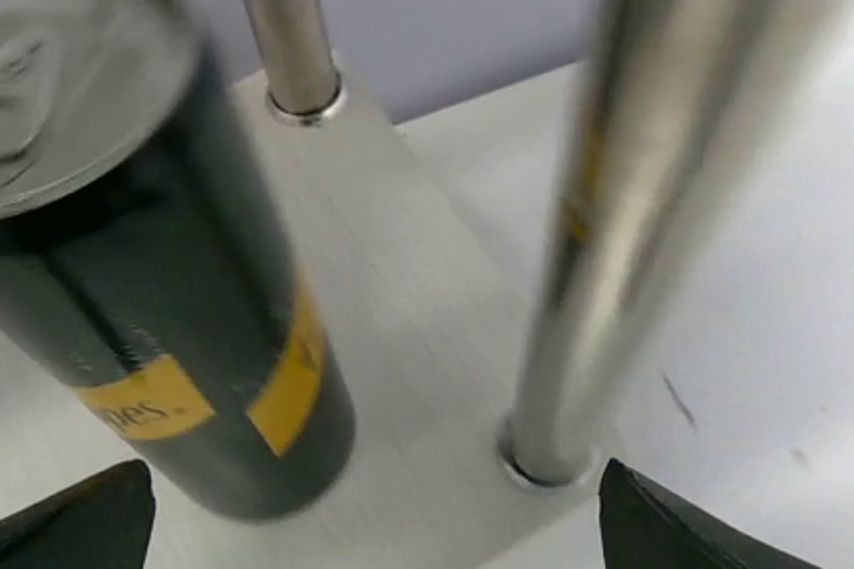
How far left or right of the fingertips is the can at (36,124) in centimetres? Round it. Answer in JSON. Count left as positive. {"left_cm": 4}
In this picture, how far from the camera is the can in centimetres? Round it. Answer in JSON. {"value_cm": 10}
